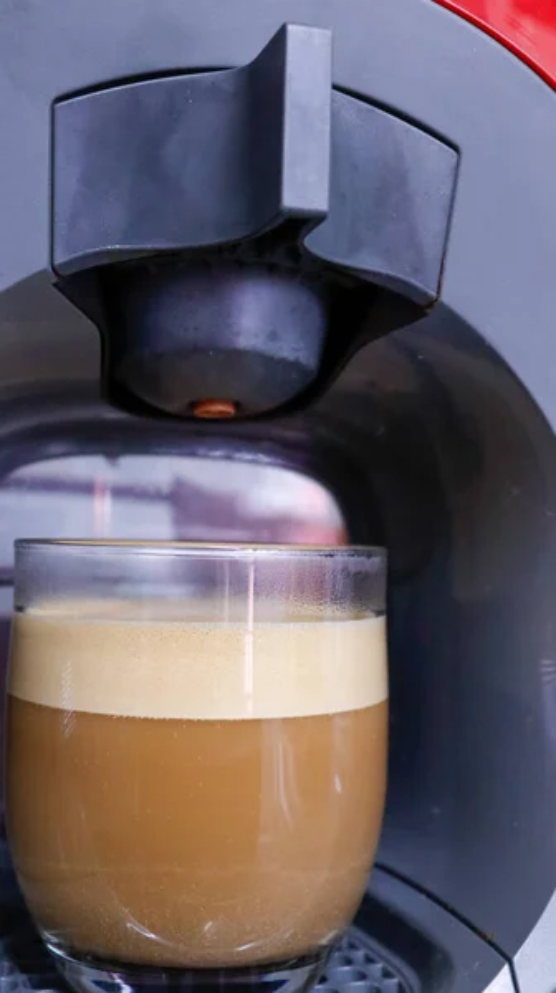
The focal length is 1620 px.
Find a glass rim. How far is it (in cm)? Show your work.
Location: (199, 548)
Opposite edges: (14, 545), (384, 551)
Span in pixels = √((384 − 14)² + (551 − 545)²) = 370 px
Real span ≈ 7.7 cm
Depth = focal length × real span ÷ span in pixels = 1620 × 7.7 ÷ 370 = 33.7 cm
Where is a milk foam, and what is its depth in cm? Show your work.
Location: (197, 664)
Opposite edges: (12, 661), (386, 671)
Span in pixels = √((386 − 12)² + (671 − 661)²) = 374 px
Real span ≈ 7.6 cm
Depth = focal length × real span ÷ span in pixels = 1620 × 7.6 ÷ 374 = 32.9 cm
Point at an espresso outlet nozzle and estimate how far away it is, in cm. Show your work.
Location: (214, 336)
Opposite edges: (106, 338), (325, 336)
Span in pixels = √((325 − 106)² + (338 − 336)²) = 219 px
Real span ≈ 4.2 cm
Depth = focal length × real span ÷ span in pixels = 1620 × 4.2 ÷ 219 = 31.1 cm
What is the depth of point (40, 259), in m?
0.31
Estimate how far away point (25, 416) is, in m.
0.38
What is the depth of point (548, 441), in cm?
33.2
